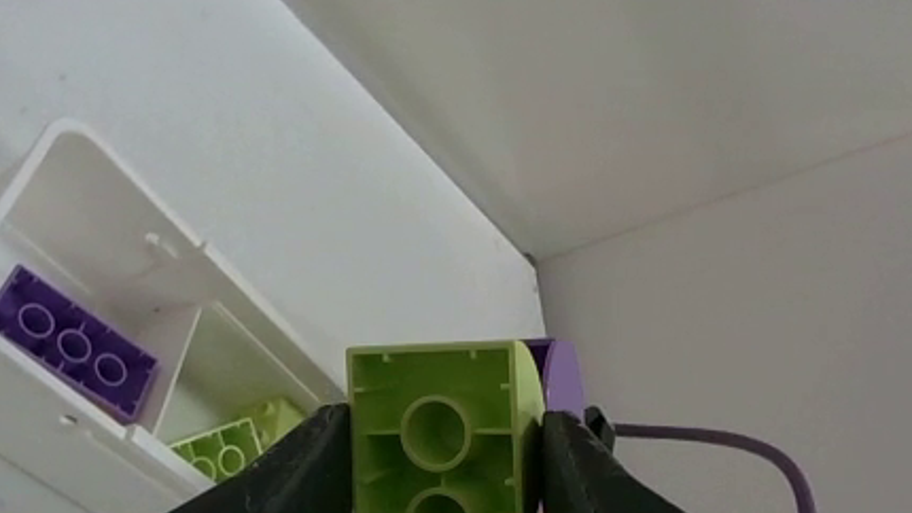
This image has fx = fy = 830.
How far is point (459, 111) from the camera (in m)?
0.76
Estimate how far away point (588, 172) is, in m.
0.87
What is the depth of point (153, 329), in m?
0.35
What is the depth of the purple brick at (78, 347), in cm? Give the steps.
Actual size ≈ 6.2 cm
Edges: (1, 291), (144, 394)
Size in pixels = √((144 - 1)² + (394 - 291)²) = 176 px
Depth = focal length × actual size / size in pixels = 830 × 6.2 / 176 = 29.2 cm
